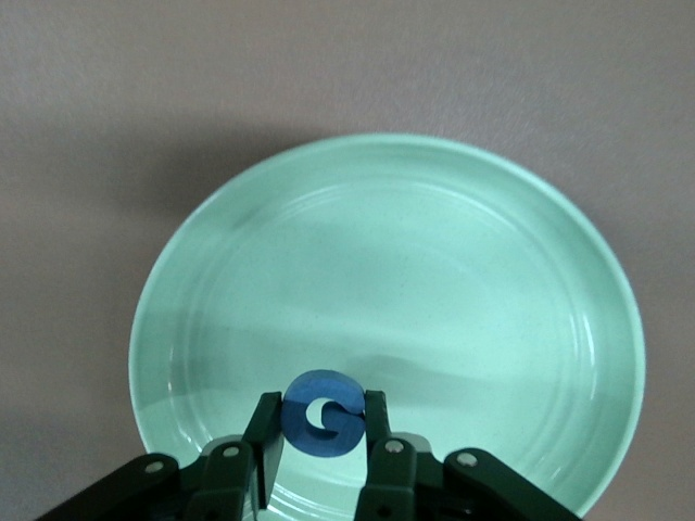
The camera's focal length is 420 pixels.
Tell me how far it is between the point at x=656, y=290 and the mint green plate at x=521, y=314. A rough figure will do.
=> around 57 millimeters
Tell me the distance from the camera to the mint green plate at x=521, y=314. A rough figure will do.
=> around 174 millimeters
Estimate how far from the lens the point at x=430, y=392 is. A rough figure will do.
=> around 185 millimeters
